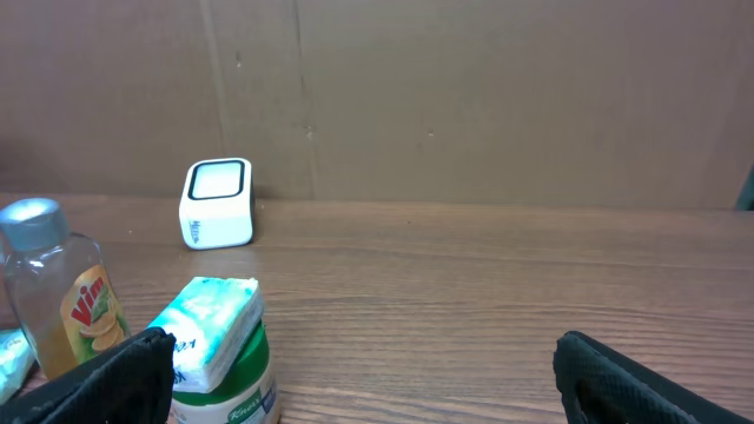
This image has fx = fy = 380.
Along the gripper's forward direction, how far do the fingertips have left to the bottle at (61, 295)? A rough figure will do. 0.13 metres
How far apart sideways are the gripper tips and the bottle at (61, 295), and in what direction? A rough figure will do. 0.21 metres left
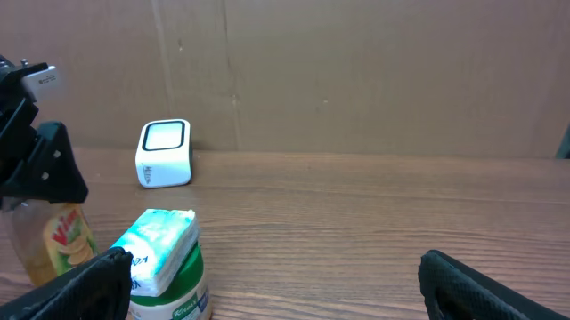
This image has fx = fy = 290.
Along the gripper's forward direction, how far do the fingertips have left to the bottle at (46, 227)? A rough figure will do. 0.13 metres
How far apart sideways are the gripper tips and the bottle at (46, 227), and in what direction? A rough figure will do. 0.21 metres left
